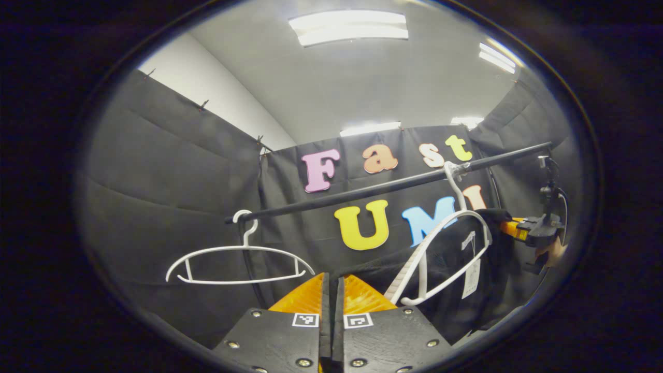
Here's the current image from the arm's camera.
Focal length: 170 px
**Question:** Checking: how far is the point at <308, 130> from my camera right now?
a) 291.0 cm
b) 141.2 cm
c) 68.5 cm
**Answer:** a

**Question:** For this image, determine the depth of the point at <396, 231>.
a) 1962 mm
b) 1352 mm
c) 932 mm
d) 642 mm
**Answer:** c

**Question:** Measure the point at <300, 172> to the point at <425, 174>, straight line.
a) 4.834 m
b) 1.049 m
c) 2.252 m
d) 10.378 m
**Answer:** b

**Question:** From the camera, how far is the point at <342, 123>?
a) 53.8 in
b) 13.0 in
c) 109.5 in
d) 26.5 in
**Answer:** c

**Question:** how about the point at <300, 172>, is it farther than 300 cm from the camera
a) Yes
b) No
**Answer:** b

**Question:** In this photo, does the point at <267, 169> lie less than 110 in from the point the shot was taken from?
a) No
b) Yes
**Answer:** b

